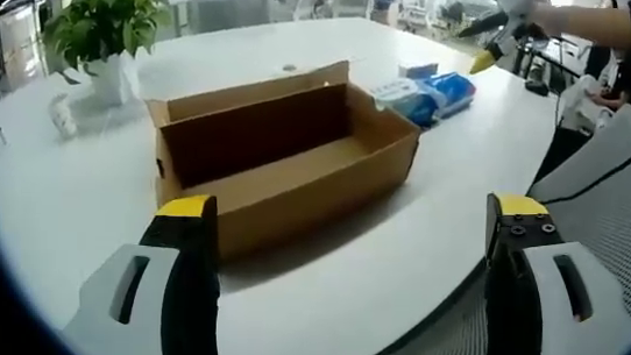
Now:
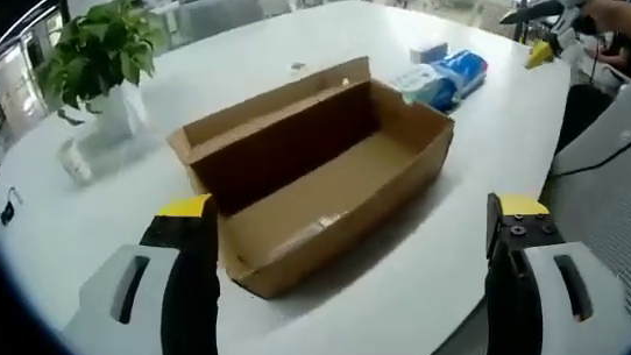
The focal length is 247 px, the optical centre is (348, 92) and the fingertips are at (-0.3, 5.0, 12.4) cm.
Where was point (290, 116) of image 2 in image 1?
[263, 103]
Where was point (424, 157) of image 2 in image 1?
[381, 157]
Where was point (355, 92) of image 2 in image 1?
[330, 93]
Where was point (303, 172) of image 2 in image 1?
[270, 160]
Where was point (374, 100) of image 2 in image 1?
[349, 105]
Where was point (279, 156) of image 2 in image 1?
[247, 139]
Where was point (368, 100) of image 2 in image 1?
[343, 104]
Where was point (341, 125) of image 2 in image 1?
[312, 122]
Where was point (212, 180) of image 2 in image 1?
[179, 147]
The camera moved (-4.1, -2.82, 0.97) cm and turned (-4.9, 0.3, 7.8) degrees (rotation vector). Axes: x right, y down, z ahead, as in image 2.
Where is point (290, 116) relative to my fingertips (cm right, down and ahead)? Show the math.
In image 1: (263, 103)
Lens distortion: too large to triangulate
Depth by eye ≈ 30.7 cm
Right of the camera = (x − centre x) × depth ÷ focal length = (290 − 348) × 30.7 ÷ 247 = -7.2 cm
Down from the camera = (y − centre y) × depth ÷ focal length = (116 − 92) × 30.7 ÷ 247 = 3.0 cm
From the fingertips = (right, down, depth) − fingertips = (-7.2, 3.0, 30.7) − (-0.3, 5.0, 12.4) = (-6.9, -2.0, 18.3) cm
Is that point where the fingertips would close? no
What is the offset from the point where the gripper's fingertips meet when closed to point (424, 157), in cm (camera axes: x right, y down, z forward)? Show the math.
In image 1: (381, 157)
Lens distortion: too large to triangulate
Depth by eye ≈ 25.3 cm
Right of the camera ≈ 8.3 cm
Down from the camera ≈ 7.1 cm
From the fingertips = (right, down, depth) − fingertips = (8.3, 7.1, 25.3) − (-0.3, 5.0, 12.4) = (8.6, 2.1, 12.9) cm
Is that point where the fingertips would close? no
